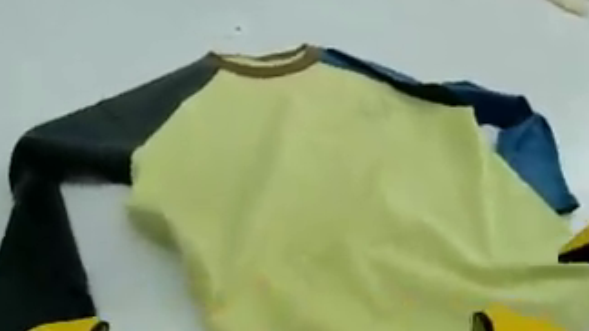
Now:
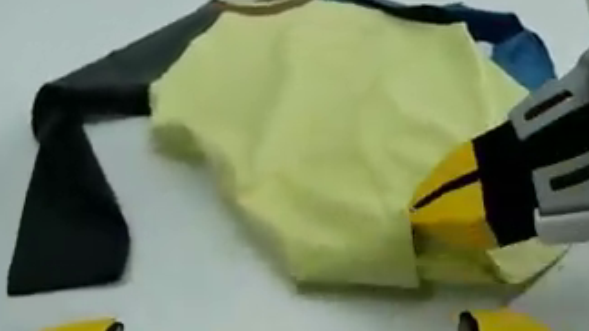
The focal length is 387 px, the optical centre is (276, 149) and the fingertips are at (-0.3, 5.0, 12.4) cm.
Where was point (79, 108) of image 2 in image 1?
[57, 167]
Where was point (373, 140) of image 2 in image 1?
[360, 243]
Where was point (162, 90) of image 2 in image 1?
[145, 159]
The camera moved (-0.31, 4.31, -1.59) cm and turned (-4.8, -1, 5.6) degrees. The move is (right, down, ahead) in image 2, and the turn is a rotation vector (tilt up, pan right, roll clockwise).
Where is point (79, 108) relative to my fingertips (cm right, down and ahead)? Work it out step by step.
Match in image 1: (57, 167)
Lens distortion: too large to triangulate
Depth by eye ≈ 29.0 cm
Right of the camera ≈ -16.4 cm
Down from the camera ≈ -3.4 cm
Offset = (right, down, depth) − fingertips = (-16.4, -3.4, 29.0) − (-0.3, 5.0, 12.4) = (-16.1, -8.4, 16.6) cm
If I closed now, would that point be between the fingertips? no
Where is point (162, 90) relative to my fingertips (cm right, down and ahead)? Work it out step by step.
Match in image 1: (145, 159)
Lens distortion: too large to triangulate
Depth by eye ≈ 30.6 cm
Right of the camera ≈ -9.3 cm
Down from the camera ≈ -4.9 cm
Offset = (right, down, depth) − fingertips = (-9.3, -4.9, 30.6) − (-0.3, 5.0, 12.4) = (-9.0, -9.9, 18.2) cm
If I closed now, would that point be between the fingertips? no
